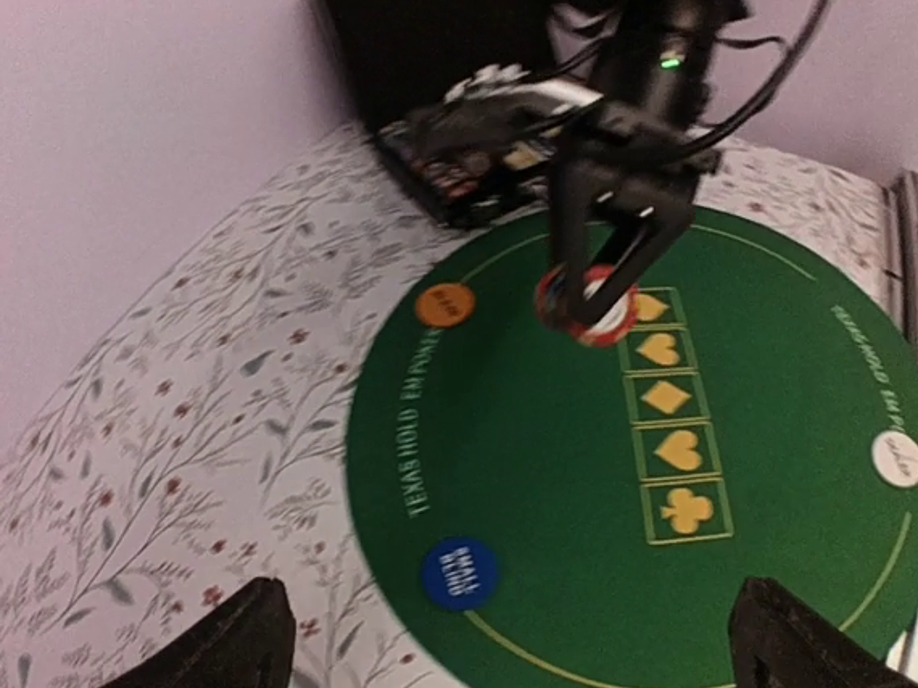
Is the blue disc at (459, 569) within a radius of 600 mm around the gripper fingertips? -> yes
In 3D, how far are the fingertips from the orange disc at (445, 305)? -> 384 mm
